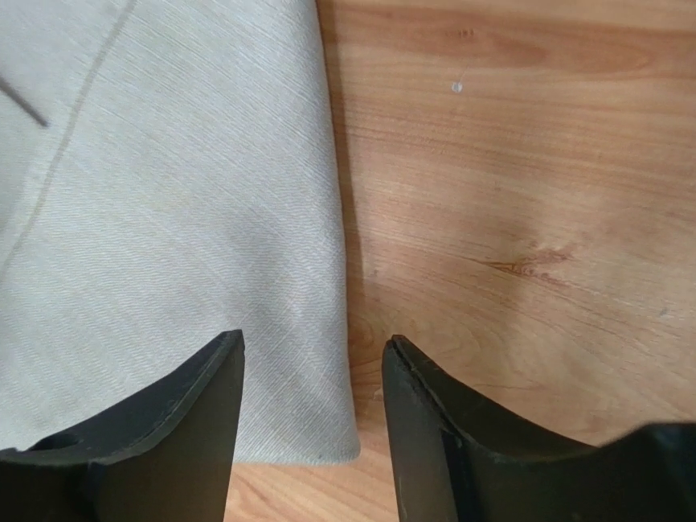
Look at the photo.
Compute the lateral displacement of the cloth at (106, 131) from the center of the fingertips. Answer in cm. 8.2 to the left
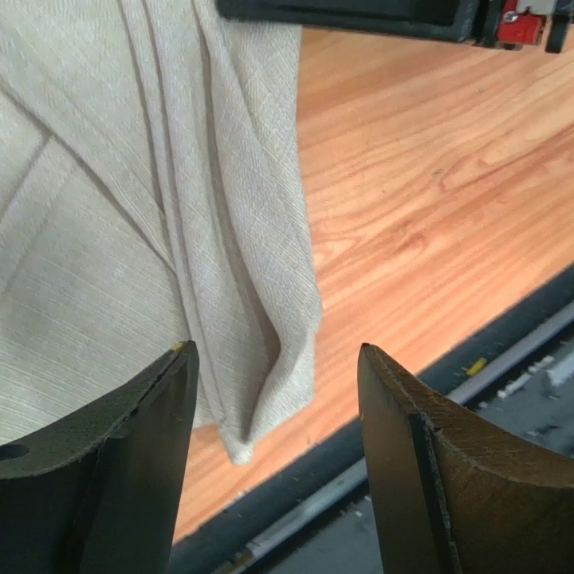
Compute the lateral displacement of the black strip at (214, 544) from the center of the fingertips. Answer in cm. 2.8 to the left
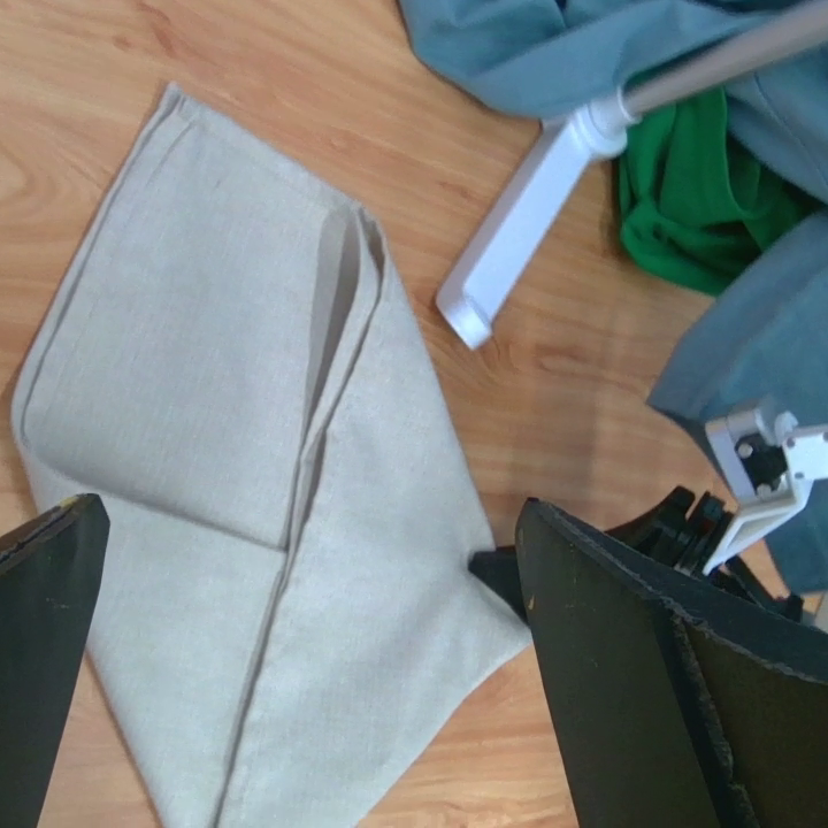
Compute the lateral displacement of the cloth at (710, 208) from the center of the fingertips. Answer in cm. 22.6 to the right
